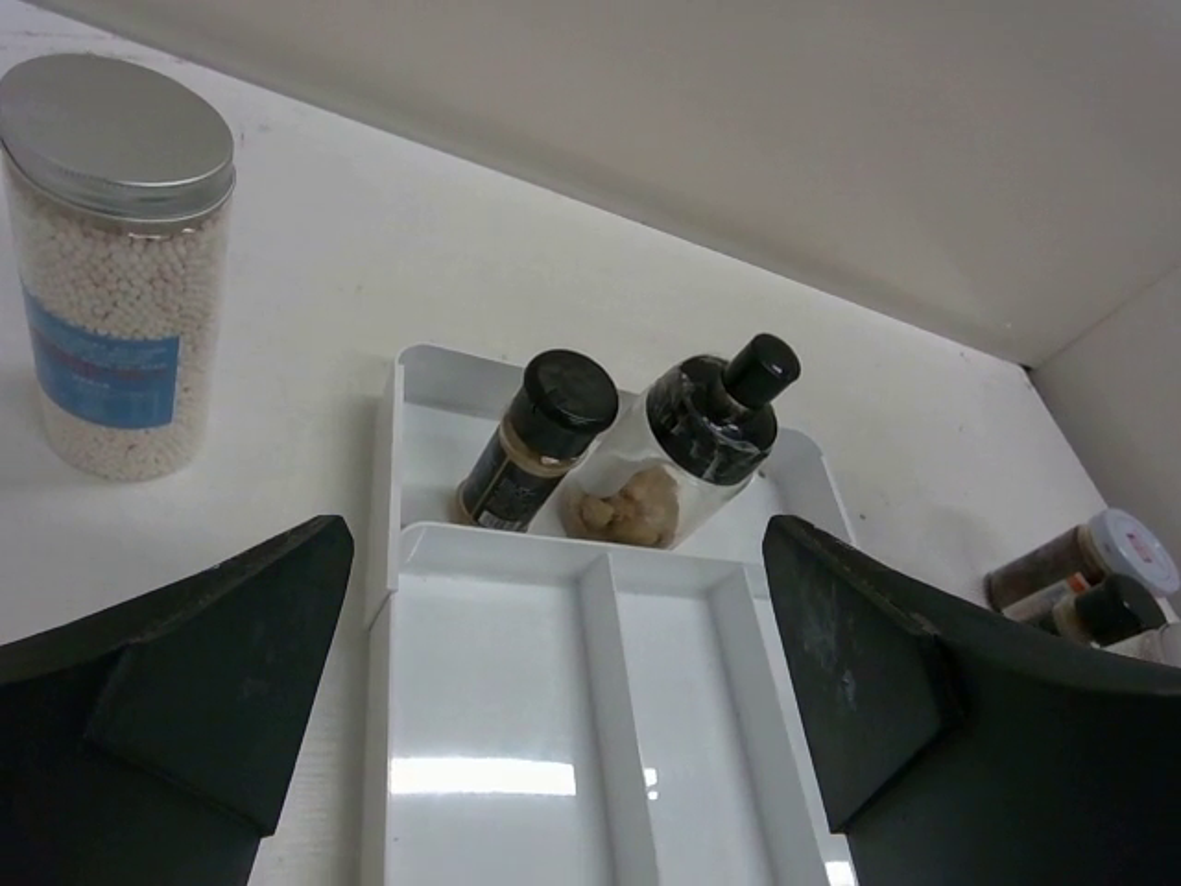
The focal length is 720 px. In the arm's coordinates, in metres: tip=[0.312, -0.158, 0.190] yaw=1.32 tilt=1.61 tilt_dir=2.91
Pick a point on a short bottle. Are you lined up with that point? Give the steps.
Short bottle: pixel (563, 405)
Spot straight below the gripper: (369, 759)
Offset right in the image: about 0.032 m
Offset up in the image: about 0.112 m
Image right, in the arm's axes = (cos(yaw), sin(yaw)) = (cos(1.32), sin(1.32)) = (0.248, 0.969)
Image up, in the arm's axes = (-sin(yaw), cos(yaw)) = (-0.969, 0.248)
Move = offset right * image right + offset up * image up = 0.032 * (0.248, 0.969) + 0.112 * (-0.969, 0.248) = (-0.101, 0.059) m
Goal = tip + move = (0.312, -0.158) + (-0.101, 0.059) = (0.211, -0.099) m
Distance to move = sqrt((-0.101)^2 + 0.059^2) = 0.117 m
Lined up (within 0.02 m)? 0.117 >= 0.02, so no
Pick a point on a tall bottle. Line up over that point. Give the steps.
Tall bottle: pixel (694, 438)
Spot straight below the gripper: (369, 759)
Offset right in the image: about 0.095 m
Offset up in the image: about 0.122 m
Image right, in the arm's axes = (cos(yaw), sin(yaw)) = (cos(1.32), sin(1.32)) = (0.248, 0.969)
Image up, in the arm's axes = (-sin(yaw), cos(yaw)) = (-0.969, 0.248)
Move = offset right * image right + offset up * image up = 0.095 * (0.248, 0.969) + 0.122 * (-0.969, 0.248) = (-0.095, 0.122) m
Goal = tip + move = (0.312, -0.158) + (-0.095, 0.122) = (0.217, -0.036) m
Distance to move = sqrt((-0.095)^2 + 0.122^2) = 0.155 m
Lined up before moving (within 0.02 m)? 0.155 >= 0.02, so no
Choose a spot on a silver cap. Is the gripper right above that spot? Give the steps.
Silver cap: pixel (120, 143)
Spot straight below the gripper: (369, 759)
Offset right in the image: about -0.124 m
Offset up in the image: about 0.111 m
Image right, in the arm's axes = (cos(yaw), sin(yaw)) = (cos(1.32), sin(1.32)) = (0.248, 0.969)
Image up, in the arm's axes = (-sin(yaw), cos(yaw)) = (-0.969, 0.248)
Move = offset right * image right + offset up * image up = -0.124 * (0.248, 0.969) + 0.111 * (-0.969, 0.248) = (-0.138, -0.093) m
Goal = tip + move = (0.312, -0.158) + (-0.138, -0.093) = (0.174, -0.251) m
Distance to move = sqrt((-0.138)^2 + (-0.093)^2) = 0.166 m
Lined up (within 0.02 m)? 0.166 >= 0.02, so no
